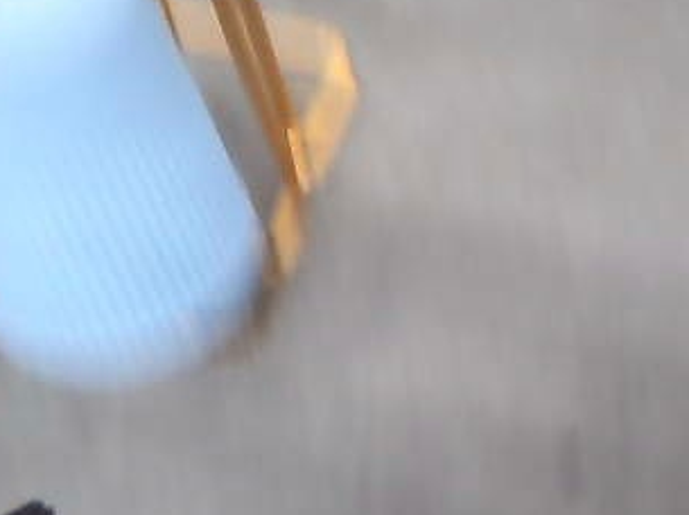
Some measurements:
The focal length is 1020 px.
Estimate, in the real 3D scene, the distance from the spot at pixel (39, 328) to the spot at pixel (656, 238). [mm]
194 mm
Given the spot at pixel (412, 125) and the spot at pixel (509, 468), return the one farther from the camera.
the spot at pixel (412, 125)
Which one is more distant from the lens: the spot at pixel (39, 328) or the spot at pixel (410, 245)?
the spot at pixel (410, 245)
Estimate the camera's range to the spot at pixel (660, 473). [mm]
296 mm
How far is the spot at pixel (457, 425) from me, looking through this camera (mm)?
311 mm
